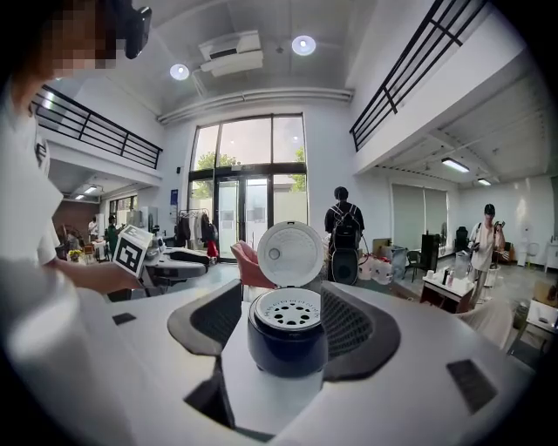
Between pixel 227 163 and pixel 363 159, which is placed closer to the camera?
pixel 363 159

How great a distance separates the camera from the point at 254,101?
306.6 cm

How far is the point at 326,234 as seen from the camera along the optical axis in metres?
3.047

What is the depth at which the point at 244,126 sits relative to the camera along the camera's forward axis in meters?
3.513

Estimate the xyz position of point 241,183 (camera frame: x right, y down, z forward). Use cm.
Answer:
(-102.8, -93.4, 345.0)

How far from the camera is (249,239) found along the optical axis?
3.417m

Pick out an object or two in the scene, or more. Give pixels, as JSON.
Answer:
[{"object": "cooker", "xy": [287, 341]}]

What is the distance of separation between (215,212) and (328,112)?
4.293m

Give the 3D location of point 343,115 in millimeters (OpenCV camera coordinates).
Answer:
(1829, -2961, 3032)

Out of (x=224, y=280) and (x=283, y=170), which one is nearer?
(x=224, y=280)

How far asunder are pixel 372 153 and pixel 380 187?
1.311 metres

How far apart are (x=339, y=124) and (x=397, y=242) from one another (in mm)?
3670

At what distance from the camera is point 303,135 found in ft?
10.956

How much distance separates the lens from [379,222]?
2.951 m

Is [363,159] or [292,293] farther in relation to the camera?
[363,159]

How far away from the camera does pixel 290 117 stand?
3425mm

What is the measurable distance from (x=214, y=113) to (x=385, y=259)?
5.995 m

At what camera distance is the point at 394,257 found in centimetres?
241.7
